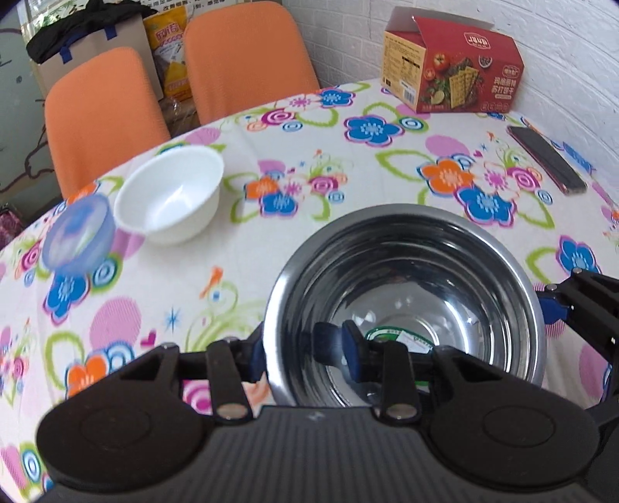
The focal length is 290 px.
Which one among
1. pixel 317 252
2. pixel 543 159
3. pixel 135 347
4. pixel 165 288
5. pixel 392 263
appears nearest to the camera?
pixel 317 252

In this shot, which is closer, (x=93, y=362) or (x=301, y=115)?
(x=93, y=362)

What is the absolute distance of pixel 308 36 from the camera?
2.867 ft

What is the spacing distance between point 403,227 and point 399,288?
39 millimetres

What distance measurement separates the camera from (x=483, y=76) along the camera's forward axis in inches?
13.18

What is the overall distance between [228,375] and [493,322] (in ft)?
0.49

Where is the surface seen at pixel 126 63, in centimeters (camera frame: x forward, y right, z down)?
(48.0, -49.2, -49.4)

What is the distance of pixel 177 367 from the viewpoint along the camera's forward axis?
8.1 centimetres

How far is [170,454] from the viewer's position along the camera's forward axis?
0.04 metres

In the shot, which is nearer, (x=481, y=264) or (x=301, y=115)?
(x=481, y=264)

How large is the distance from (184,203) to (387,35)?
39.8 centimetres

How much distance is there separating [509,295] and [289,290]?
0.12 m

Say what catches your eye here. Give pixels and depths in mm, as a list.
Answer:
- blue translucent bowl (77, 236): 261 mm
- steel bowl (410, 294): 174 mm
- tablecloth (348, 163): 308 mm
- white bowl (170, 194): 276 mm
- red cracker box (453, 66): 315 mm
- dark phone (546, 159): 316 mm

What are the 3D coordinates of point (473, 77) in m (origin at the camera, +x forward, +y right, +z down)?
(0.334, 0.237, -0.278)

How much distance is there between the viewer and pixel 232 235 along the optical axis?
25.3 centimetres

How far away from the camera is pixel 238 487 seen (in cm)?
3.7

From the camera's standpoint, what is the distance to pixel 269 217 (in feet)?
0.86

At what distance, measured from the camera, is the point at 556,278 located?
0.709 ft
